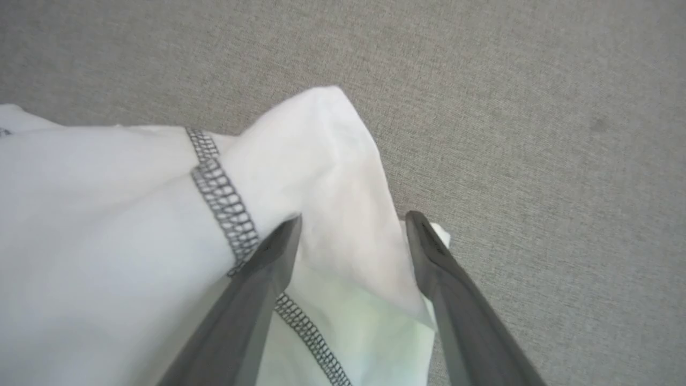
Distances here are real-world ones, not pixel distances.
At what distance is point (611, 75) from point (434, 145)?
12.5cm

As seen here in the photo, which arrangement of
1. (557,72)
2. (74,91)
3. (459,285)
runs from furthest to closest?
(557,72) → (74,91) → (459,285)

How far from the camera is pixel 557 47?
15.0 centimetres

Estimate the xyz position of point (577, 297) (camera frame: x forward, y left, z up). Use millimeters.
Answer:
(138, -125, -57)

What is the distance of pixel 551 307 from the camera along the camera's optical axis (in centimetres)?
13.6

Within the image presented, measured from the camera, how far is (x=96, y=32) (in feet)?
0.42

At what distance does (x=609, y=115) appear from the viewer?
149mm

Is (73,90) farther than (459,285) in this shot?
Yes

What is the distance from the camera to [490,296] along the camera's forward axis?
134mm

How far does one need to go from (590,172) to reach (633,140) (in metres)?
0.04

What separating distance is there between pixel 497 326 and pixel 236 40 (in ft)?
0.52

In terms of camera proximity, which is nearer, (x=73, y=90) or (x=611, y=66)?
(x=73, y=90)

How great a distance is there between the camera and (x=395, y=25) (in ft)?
0.47

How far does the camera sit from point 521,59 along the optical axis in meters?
0.15

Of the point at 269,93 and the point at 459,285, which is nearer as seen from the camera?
the point at 459,285

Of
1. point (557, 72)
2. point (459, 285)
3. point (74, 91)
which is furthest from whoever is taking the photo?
point (557, 72)

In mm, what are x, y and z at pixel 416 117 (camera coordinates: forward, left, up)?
(136, -37, 38)

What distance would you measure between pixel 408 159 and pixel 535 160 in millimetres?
70

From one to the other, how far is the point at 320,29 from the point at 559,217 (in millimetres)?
162

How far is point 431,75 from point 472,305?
0.12m

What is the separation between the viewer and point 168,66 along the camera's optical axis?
130 mm

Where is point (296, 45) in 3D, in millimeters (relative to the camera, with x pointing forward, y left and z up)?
(136, 24, 76)

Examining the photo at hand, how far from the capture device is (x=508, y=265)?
0.14m
